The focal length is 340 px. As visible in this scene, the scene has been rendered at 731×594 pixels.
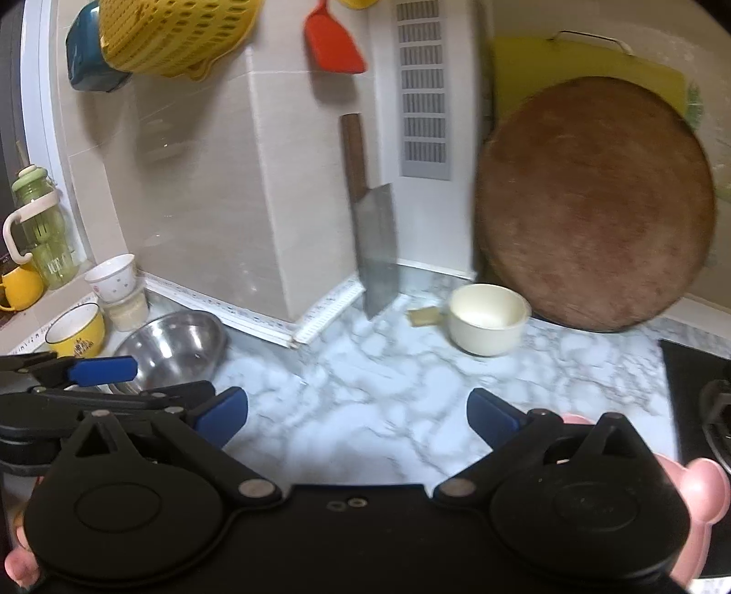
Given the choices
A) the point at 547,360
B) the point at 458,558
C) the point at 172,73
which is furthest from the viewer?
the point at 547,360

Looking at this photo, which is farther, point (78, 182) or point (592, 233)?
point (78, 182)

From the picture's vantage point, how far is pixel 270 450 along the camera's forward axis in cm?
32.9

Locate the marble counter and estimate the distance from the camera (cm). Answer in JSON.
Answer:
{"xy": [389, 379], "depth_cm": 40.8}

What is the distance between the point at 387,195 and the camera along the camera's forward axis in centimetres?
46.7

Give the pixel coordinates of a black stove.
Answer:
(699, 392)

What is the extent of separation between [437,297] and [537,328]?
170mm

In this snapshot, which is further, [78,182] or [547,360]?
[78,182]

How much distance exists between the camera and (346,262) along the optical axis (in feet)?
1.52

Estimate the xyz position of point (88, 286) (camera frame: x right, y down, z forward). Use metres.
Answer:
(-0.540, -0.048, 0.521)

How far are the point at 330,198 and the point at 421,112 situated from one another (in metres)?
0.18

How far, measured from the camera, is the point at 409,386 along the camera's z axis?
394 millimetres

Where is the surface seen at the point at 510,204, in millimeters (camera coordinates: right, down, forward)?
(196, -138, 397)

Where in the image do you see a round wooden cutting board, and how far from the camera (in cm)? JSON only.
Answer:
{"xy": [594, 205], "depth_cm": 34.2}

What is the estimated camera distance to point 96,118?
0.41 m

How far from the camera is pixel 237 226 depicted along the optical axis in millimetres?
354

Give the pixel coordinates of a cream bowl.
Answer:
[486,317]

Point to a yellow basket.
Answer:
(176, 34)

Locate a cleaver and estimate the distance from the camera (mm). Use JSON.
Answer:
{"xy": [373, 238], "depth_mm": 470}

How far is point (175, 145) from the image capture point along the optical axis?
33.8 centimetres

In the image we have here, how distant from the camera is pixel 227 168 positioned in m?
0.32

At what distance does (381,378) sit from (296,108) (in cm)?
32.4

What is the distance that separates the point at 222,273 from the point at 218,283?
2.7 cm
